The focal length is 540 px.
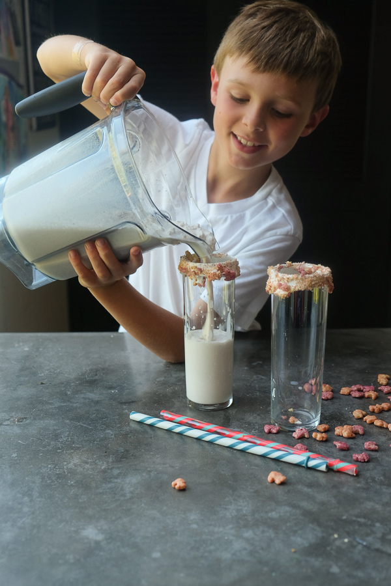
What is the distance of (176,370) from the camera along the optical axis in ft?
3.18

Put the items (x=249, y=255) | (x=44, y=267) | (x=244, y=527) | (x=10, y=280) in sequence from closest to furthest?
1. (x=244, y=527)
2. (x=44, y=267)
3. (x=249, y=255)
4. (x=10, y=280)

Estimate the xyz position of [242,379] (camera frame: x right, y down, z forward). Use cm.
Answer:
(8, 15, 93)

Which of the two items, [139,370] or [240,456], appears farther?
[139,370]

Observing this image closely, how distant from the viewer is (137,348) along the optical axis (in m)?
1.09

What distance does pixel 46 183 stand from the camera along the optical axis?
764 mm

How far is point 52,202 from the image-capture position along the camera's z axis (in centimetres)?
76

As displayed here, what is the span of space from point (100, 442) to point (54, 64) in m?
0.89

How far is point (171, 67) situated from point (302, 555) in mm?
2026

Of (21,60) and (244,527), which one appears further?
(21,60)

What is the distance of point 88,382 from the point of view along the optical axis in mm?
917

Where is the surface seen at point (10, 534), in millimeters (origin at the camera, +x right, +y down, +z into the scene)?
(-186, 243, 548)

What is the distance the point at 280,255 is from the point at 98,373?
0.49 meters

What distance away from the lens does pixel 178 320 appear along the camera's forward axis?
1046 mm

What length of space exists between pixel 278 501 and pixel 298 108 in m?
0.79

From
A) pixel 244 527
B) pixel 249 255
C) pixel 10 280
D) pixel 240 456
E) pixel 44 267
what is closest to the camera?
pixel 244 527

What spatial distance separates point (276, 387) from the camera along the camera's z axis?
0.78 m

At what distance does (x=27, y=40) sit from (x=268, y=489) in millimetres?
1937

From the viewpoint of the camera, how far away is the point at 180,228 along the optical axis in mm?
719

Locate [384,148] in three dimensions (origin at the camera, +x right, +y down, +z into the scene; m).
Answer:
(0.77, -0.59, 2.22)

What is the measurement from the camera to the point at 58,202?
75cm

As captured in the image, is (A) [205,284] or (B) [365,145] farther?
(B) [365,145]

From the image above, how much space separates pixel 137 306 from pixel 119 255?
7.6 inches
